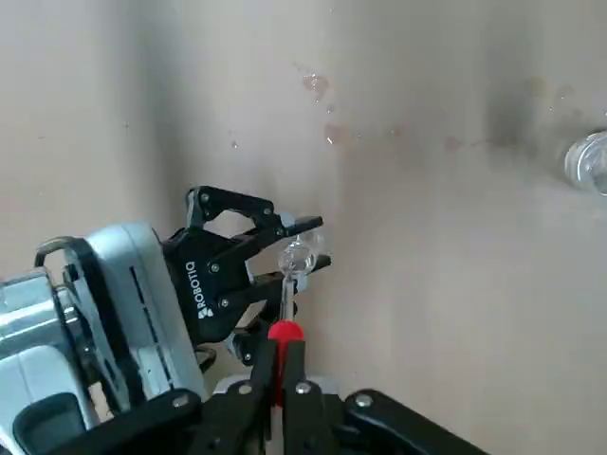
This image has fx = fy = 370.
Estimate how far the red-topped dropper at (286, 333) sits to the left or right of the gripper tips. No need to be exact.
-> 1 millimeter to the right.
